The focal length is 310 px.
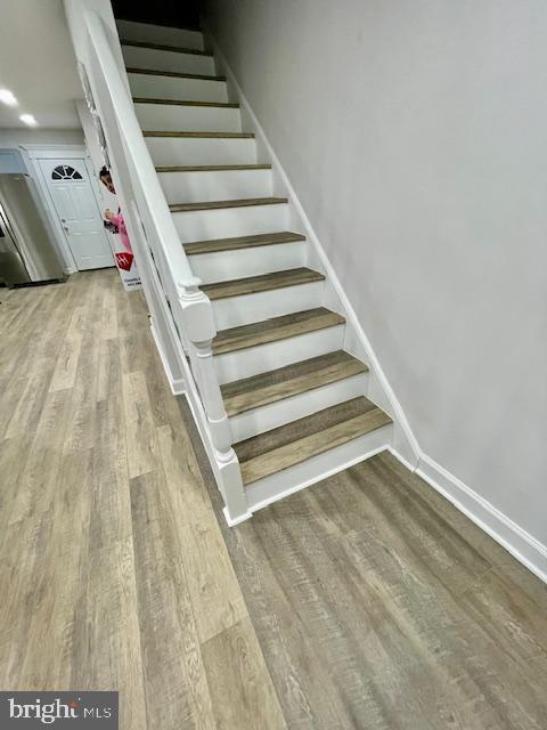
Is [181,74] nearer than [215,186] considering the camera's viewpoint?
No

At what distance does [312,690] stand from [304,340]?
4.51 ft

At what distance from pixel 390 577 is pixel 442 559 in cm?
23

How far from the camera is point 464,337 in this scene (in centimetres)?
119

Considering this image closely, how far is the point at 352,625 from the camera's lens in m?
1.04

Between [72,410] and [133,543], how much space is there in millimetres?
1279

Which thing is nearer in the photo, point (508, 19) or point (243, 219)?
point (508, 19)

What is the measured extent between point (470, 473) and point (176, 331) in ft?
5.04

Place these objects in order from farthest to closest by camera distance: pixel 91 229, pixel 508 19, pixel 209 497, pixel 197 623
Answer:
pixel 91 229, pixel 209 497, pixel 197 623, pixel 508 19

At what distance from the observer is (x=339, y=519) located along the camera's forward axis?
136 cm

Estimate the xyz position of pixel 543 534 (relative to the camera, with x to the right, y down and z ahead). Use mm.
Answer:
(966, 607, 1104)

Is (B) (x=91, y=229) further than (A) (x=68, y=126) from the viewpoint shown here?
Yes

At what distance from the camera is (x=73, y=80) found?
3.32 meters

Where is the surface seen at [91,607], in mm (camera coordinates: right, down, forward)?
(-661, 880, 1119)

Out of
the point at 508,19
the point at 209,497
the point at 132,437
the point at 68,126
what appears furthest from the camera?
the point at 68,126

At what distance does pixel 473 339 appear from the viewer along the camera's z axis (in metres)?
1.16

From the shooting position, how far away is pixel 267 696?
90 cm

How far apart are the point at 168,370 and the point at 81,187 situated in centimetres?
583

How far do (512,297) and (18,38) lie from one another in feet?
12.5

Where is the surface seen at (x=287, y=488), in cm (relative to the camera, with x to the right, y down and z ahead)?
(7, 60, 149)

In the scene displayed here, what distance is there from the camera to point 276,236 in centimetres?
199

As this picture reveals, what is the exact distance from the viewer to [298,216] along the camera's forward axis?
2.01 m

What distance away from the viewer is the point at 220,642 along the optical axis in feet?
3.32
